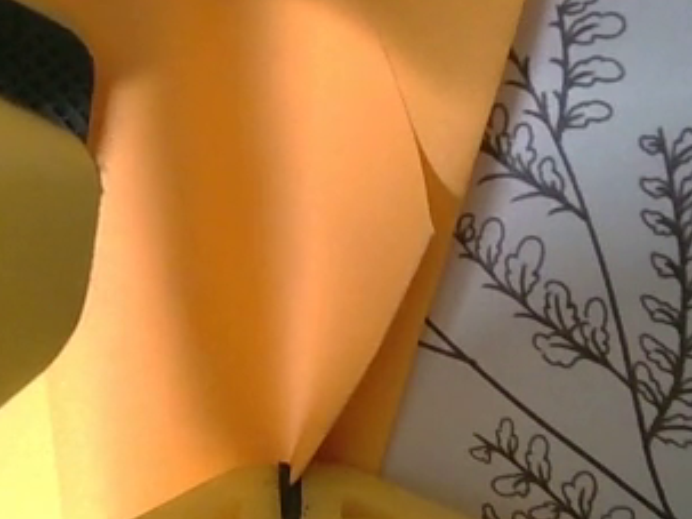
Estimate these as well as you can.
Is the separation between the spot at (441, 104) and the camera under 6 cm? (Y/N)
N

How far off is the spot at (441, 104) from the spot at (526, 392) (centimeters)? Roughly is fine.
3

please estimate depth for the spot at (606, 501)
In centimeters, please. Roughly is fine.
8

